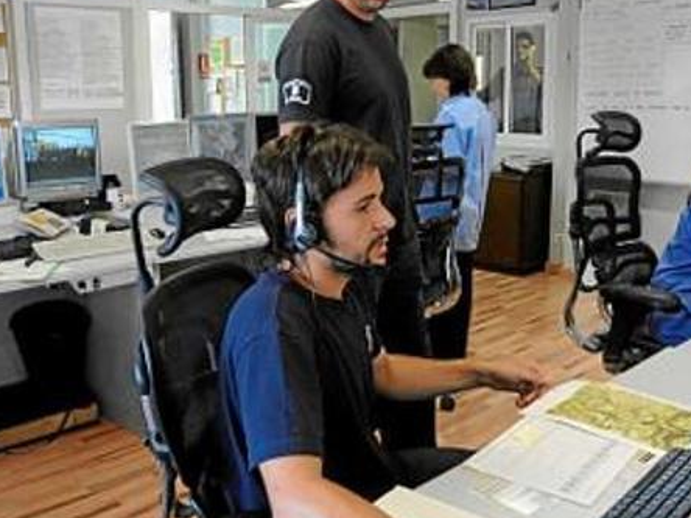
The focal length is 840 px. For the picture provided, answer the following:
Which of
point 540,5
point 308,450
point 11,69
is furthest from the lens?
point 540,5

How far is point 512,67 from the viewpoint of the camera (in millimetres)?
6257

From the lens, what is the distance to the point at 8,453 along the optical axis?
3124mm

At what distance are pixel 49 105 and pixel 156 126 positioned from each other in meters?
1.79

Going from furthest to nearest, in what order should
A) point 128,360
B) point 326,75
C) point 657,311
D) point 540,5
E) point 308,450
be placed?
point 540,5
point 128,360
point 657,311
point 326,75
point 308,450

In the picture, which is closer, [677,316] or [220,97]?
[677,316]

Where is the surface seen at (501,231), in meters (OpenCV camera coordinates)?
(1.12, -0.20, 6.07)

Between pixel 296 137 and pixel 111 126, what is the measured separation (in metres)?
4.48

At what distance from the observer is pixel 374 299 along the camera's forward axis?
1814 mm

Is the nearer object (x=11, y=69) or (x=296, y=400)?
(x=296, y=400)

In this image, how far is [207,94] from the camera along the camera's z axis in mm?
6481

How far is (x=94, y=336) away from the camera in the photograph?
11.4ft

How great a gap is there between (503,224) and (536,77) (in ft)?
3.61

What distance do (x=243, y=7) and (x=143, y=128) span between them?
2.87m

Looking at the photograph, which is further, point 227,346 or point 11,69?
point 11,69

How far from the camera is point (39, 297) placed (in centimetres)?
349

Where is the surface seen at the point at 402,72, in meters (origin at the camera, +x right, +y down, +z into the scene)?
(0.14, -0.45, 2.03)

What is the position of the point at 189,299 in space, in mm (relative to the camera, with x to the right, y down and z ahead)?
(-263, 68, 1407)

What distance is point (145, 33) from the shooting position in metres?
5.57

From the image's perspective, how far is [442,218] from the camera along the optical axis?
335 centimetres

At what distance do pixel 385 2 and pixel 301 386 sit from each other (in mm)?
1096

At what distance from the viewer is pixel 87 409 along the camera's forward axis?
340cm

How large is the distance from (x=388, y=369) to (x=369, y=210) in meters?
0.45
